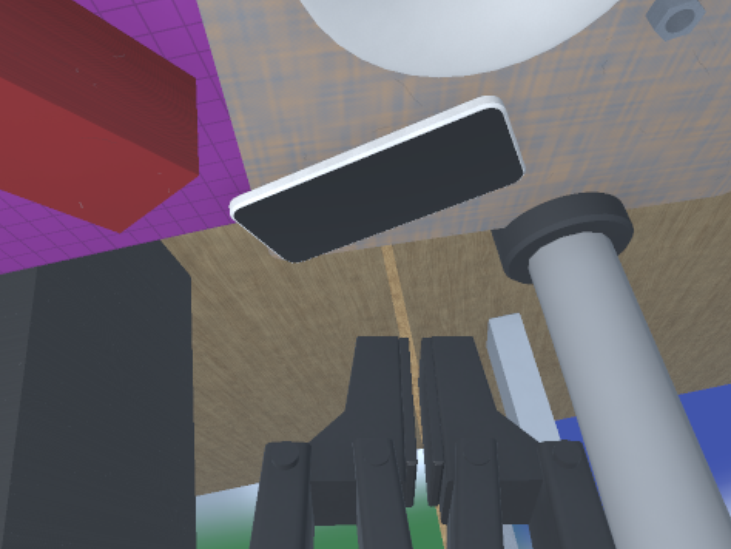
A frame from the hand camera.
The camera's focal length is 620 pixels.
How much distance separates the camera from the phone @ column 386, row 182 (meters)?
0.332 m
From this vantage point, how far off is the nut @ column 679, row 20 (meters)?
0.267 m
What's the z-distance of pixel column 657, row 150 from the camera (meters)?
0.362 m
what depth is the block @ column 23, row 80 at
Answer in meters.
0.188 m
